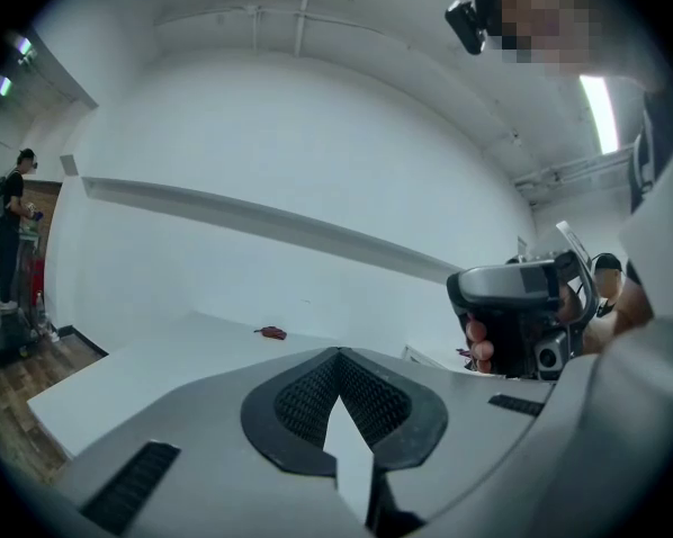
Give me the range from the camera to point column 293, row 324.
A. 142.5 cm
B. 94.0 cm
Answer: B.
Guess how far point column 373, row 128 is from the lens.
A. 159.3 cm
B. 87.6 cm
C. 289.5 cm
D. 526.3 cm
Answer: B.
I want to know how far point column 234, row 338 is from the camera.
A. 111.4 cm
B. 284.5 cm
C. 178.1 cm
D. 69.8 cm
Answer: D.
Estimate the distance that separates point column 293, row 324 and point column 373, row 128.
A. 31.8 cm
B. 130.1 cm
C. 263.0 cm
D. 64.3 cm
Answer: B.
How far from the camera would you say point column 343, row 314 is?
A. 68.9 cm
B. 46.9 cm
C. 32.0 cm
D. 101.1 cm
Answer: D.
